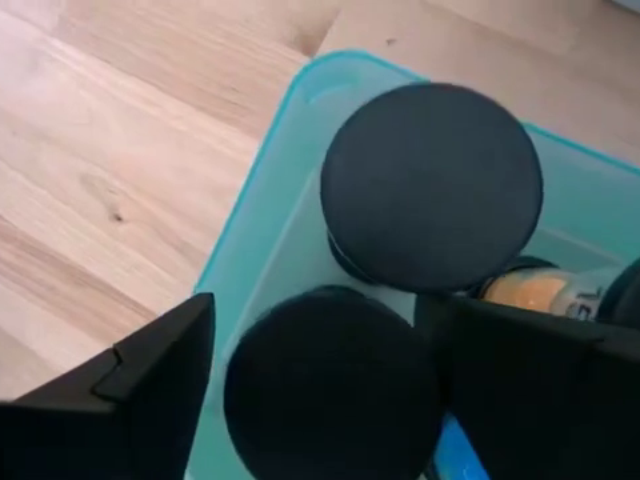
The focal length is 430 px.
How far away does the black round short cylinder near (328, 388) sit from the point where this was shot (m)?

The camera is 0.085 metres from the black round short cylinder near (328, 388).

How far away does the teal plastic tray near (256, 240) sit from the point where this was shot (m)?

The camera is 0.198 metres from the teal plastic tray near (256, 240).

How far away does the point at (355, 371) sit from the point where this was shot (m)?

The camera is 0.086 metres from the point at (355, 371).

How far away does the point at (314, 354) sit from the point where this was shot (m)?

The camera is 0.086 metres from the point at (314, 354).

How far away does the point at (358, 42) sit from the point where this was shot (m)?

The camera is 0.204 metres from the point at (358, 42).

